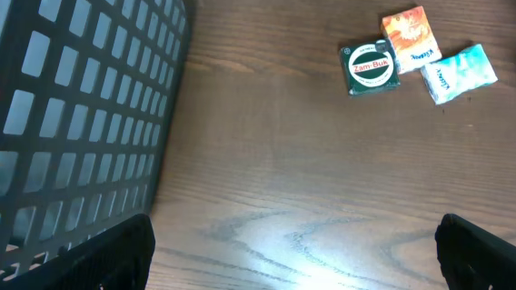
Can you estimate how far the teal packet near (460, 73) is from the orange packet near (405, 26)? They're about 8.7 cm apart.
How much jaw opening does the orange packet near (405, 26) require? I'd put it at 5.0 cm.
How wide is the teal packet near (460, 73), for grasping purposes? It's about 4.4 cm across.
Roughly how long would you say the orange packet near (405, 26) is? 7.4 cm end to end.
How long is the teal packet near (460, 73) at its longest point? About 7.7 cm, I think.
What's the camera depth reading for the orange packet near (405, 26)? Depth: 37.2 cm.
